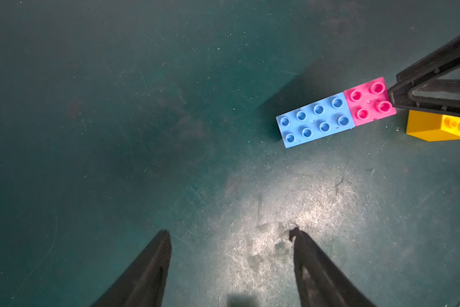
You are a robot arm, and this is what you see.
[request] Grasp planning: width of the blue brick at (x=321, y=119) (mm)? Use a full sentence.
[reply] The breadth of the blue brick at (x=321, y=119) is about 30 mm.
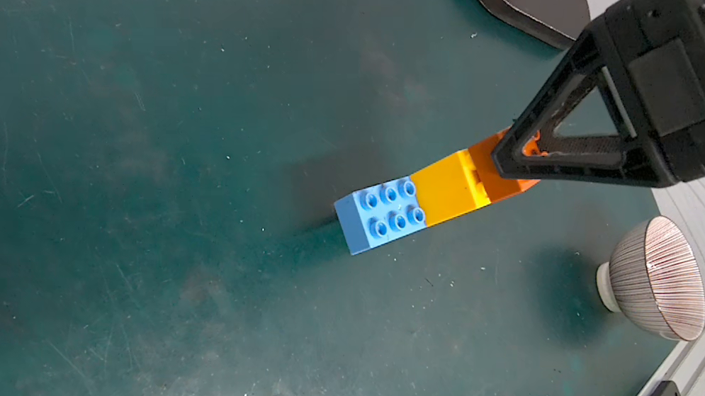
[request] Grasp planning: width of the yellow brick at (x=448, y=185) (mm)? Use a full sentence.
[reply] The breadth of the yellow brick at (x=448, y=185) is about 35 mm.
